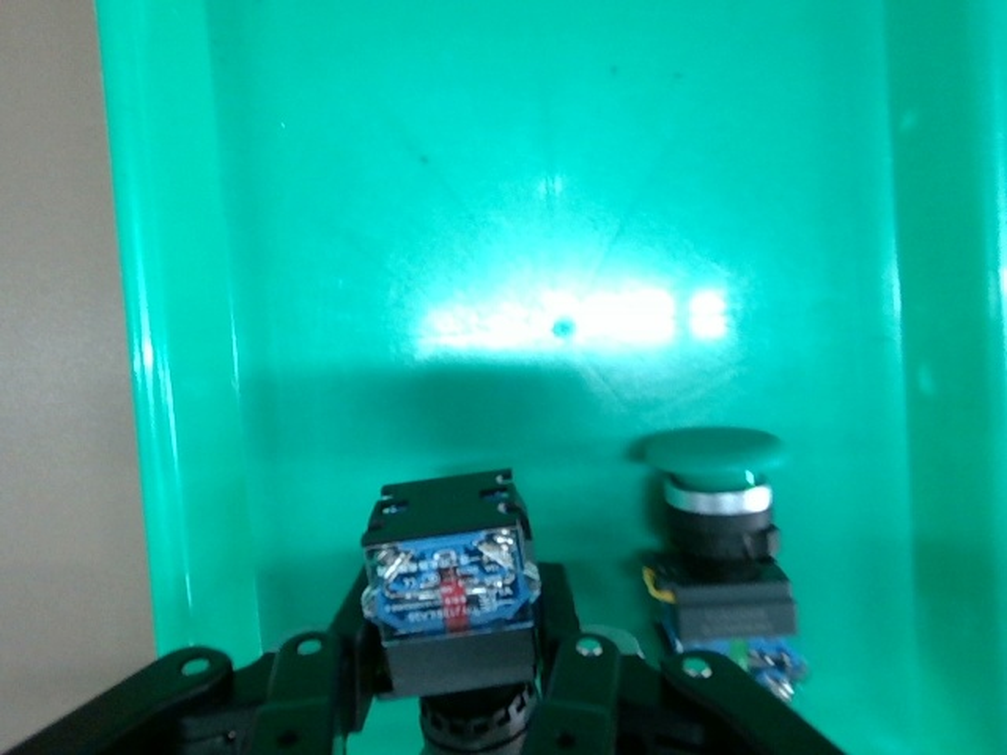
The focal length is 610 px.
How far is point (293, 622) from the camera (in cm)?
19.8
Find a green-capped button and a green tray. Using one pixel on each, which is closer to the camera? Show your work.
Green-capped button: at (708, 460), depth ~ 17.3 cm
Green tray: at (442, 236), depth ~ 19.4 cm
Compare the depths: 17.3 < 19.4
Closer: green-capped button
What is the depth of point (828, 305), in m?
0.190
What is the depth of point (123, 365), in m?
0.198
